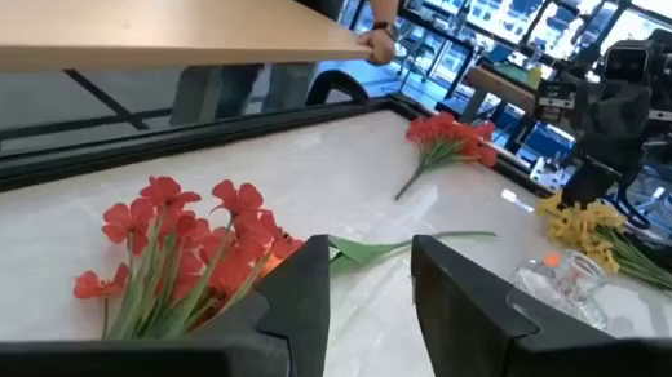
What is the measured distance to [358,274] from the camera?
1.219 feet

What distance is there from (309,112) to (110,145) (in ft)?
1.059

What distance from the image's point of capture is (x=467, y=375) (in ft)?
0.241

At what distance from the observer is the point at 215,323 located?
0.209 feet

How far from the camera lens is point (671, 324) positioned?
0.493m

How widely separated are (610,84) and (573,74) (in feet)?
0.210

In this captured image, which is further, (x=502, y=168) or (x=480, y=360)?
(x=502, y=168)

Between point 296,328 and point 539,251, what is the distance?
54.9 cm

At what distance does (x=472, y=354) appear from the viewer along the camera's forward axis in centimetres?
7.1

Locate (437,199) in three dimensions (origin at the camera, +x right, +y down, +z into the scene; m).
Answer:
(0.137, 0.015, 0.568)

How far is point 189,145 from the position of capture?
1.431 ft

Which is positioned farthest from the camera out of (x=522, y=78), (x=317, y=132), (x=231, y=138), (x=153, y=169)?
(x=522, y=78)

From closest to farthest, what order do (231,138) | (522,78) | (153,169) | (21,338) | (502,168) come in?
1. (21,338)
2. (153,169)
3. (231,138)
4. (502,168)
5. (522,78)

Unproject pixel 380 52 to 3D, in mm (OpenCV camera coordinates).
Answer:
(109, -335, 1025)

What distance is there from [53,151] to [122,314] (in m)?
0.177

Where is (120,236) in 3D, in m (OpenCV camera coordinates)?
(-0.150, 0.034, 0.290)

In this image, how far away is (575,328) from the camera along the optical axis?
0.061 metres

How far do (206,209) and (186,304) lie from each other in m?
0.142

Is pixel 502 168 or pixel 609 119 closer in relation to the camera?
pixel 609 119

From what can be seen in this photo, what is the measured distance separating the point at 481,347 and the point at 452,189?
1.876 ft

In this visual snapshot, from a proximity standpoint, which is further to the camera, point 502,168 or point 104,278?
point 502,168

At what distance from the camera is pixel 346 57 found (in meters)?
0.880

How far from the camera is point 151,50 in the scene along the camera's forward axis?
1.533 ft
